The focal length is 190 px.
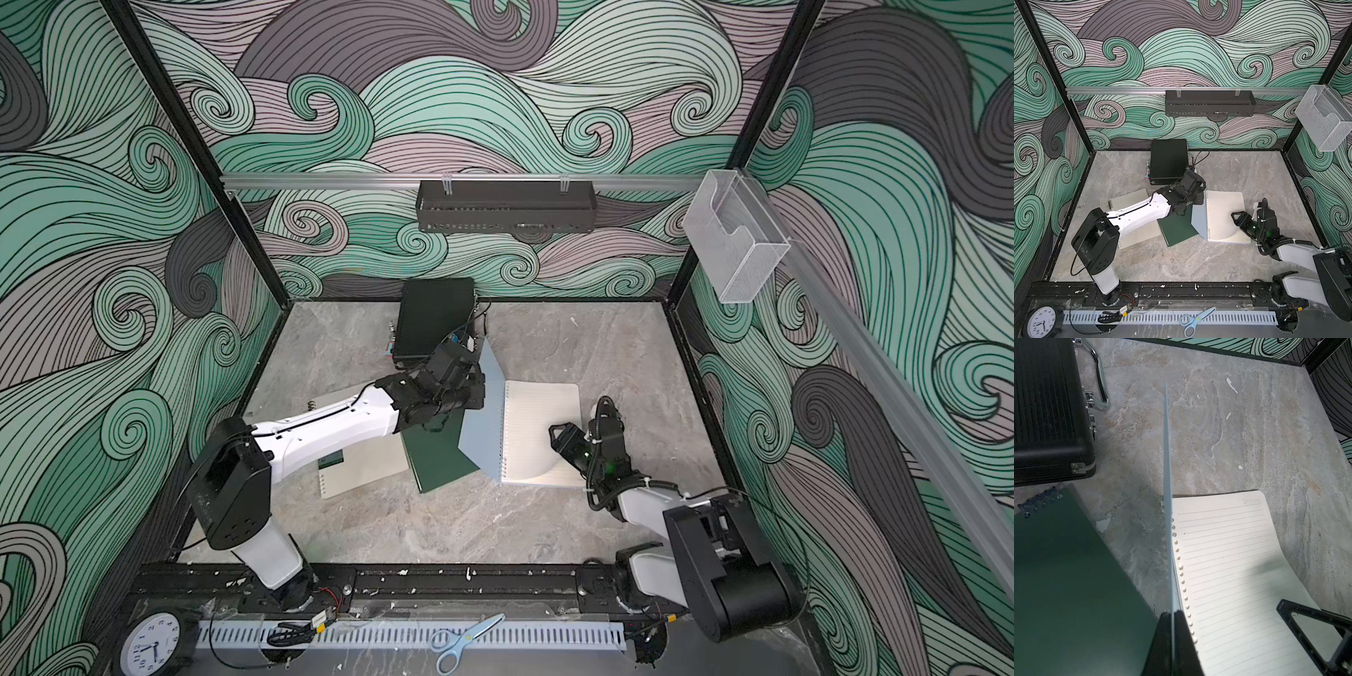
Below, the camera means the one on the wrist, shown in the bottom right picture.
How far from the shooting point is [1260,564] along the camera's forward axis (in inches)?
11.54

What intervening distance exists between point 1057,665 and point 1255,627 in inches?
9.28

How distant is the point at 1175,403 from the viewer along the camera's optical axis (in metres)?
0.330

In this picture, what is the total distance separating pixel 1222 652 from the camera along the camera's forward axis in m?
0.236

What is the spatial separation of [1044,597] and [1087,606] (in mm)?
44

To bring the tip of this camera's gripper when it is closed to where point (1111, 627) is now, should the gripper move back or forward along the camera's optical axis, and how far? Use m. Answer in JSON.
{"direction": "forward", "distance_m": 0.107}

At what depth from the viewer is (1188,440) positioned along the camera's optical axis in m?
0.316

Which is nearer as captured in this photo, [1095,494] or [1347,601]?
[1095,494]

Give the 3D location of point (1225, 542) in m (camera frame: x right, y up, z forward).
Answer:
(0.062, -0.050, 0.283)

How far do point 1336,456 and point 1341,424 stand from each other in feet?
0.414

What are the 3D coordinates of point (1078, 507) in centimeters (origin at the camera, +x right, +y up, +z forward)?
(-12.7, -0.1, 22.3)

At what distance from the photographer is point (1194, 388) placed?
358mm

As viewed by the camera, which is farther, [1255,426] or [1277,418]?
[1277,418]

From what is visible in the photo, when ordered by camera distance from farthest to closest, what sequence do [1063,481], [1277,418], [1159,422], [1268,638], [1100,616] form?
[1277,418], [1159,422], [1268,638], [1063,481], [1100,616]

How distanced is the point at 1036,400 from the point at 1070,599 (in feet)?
0.652

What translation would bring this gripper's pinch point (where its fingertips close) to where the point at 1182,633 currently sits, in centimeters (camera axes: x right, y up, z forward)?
(0.5, 0.4, -1.8)

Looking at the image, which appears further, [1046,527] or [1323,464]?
[1323,464]

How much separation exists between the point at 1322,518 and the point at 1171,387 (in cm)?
35.9

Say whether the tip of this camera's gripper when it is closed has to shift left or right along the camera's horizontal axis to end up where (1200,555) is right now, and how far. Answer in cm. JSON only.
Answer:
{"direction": "right", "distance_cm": 2.9}

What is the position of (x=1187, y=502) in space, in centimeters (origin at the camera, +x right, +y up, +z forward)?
(0.6, 0.6, 28.0)

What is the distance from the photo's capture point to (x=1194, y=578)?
251 mm

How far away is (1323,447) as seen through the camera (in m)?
0.443

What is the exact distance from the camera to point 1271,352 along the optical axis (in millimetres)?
501

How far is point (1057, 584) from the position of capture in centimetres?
19.5

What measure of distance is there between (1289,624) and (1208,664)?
105 mm

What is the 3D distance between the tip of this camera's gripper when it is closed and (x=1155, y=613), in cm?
14.7

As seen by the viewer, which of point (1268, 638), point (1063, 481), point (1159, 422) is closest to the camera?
point (1063, 481)
